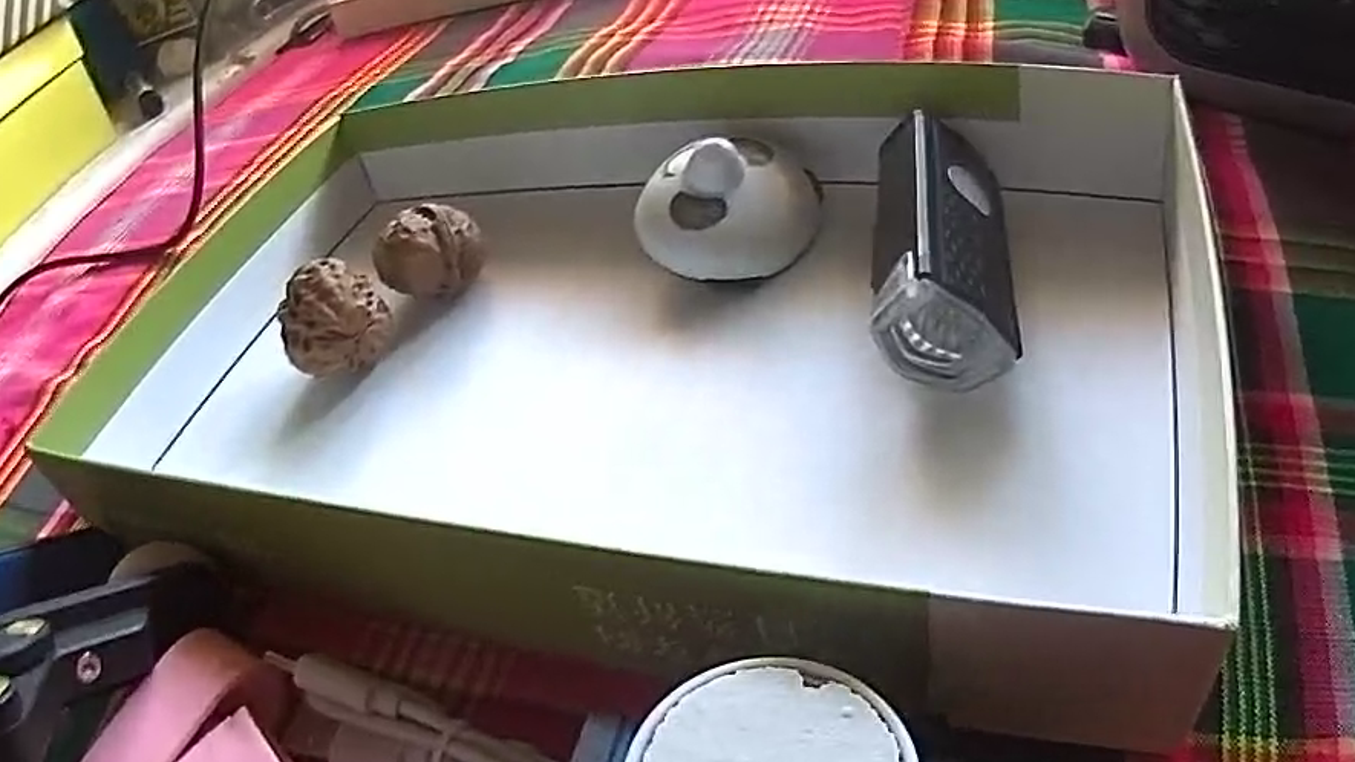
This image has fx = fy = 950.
If the black flashlight seen at [943, 257] were knocked straight sideways toward the closer of the photo's left and right edges, which edge would it head for, left or right? -> right
For a person standing opposite the camera and facing it, which side of the white suction hook seen at [729, 208] is the black flashlight seen at [943, 257] on from their point of view, right or left? -> left
